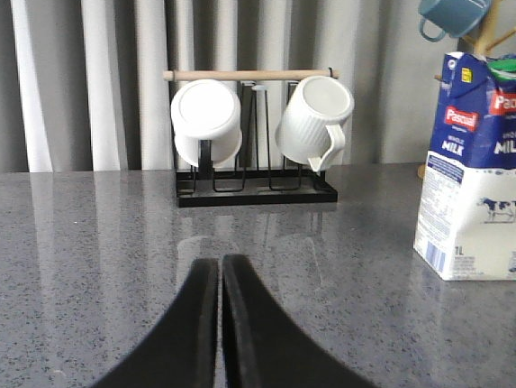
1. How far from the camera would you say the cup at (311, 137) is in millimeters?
562 mm
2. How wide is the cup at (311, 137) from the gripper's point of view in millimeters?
84 mm
